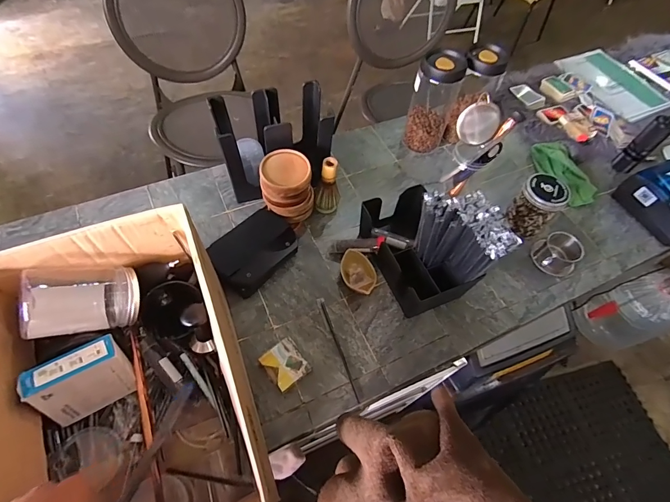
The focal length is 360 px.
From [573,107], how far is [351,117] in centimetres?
154.5

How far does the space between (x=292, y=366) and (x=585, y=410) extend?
1.621 meters

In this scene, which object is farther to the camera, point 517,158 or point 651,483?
point 651,483

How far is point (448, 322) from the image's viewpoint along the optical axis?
0.727 metres

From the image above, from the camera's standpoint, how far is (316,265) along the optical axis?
2.535ft

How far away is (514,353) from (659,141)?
0.654m

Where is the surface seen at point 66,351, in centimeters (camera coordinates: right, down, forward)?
(-38.7, 14.5, 52.3)

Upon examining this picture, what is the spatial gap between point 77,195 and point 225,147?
1990 mm

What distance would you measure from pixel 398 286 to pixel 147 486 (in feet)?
1.677

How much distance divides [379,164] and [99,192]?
6.477 feet

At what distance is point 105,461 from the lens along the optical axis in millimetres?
541

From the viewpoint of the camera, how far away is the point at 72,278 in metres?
0.539

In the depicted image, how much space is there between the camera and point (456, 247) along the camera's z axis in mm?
642

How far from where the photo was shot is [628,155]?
966mm

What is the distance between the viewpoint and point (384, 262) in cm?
72.1

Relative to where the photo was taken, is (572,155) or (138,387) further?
(572,155)

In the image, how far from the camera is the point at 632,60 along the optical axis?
49.97 inches

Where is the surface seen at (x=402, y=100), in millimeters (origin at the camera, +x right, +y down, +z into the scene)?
(240, -537, 1296)

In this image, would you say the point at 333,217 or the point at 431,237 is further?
the point at 333,217

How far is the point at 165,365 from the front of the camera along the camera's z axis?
585 mm

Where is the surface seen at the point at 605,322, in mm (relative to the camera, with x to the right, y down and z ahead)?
(1288, 341, 1729)

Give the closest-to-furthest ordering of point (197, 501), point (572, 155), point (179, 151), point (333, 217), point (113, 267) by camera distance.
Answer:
1. point (197, 501)
2. point (113, 267)
3. point (333, 217)
4. point (572, 155)
5. point (179, 151)

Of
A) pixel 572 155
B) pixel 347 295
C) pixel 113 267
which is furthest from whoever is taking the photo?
pixel 572 155
